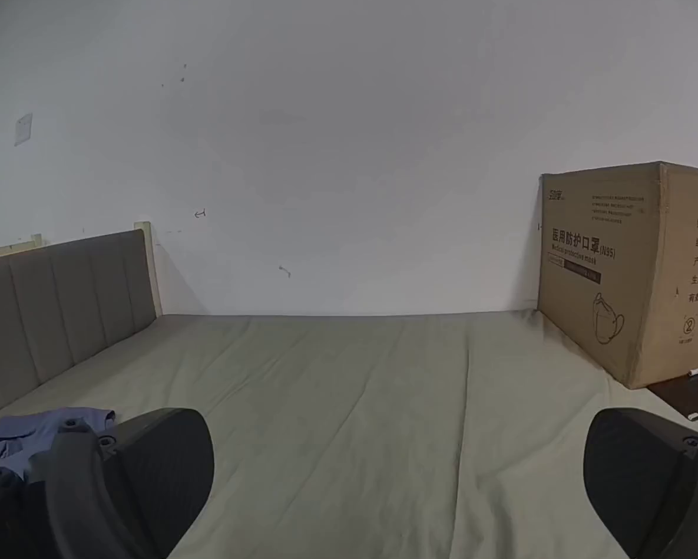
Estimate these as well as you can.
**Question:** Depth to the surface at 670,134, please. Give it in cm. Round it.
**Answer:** 83

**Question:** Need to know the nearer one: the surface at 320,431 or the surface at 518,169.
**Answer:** surface at 320,431

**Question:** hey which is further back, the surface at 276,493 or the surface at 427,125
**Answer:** surface at 427,125

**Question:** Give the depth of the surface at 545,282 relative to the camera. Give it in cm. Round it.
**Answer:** 103

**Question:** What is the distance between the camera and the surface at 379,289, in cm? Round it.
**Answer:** 117

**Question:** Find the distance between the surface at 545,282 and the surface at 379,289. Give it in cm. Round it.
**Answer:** 59

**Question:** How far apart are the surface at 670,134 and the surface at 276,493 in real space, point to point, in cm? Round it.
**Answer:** 171

